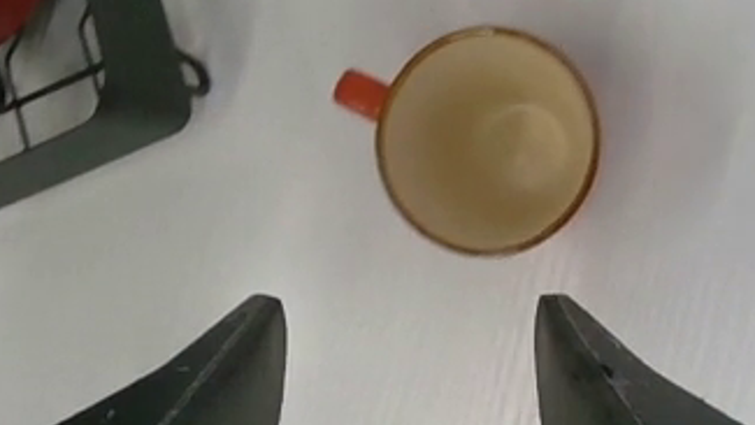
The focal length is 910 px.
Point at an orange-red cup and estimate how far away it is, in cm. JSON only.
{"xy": [491, 140], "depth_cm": 30.5}
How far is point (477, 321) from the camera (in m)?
0.311
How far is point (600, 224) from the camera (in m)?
0.299
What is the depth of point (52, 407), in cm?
36.2
